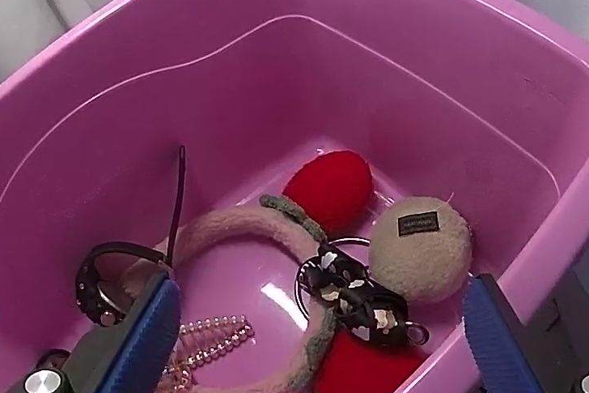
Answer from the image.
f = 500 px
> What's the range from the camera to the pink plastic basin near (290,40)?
0.327m
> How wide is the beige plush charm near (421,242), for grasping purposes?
0.062m
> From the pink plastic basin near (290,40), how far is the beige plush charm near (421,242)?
0.157m
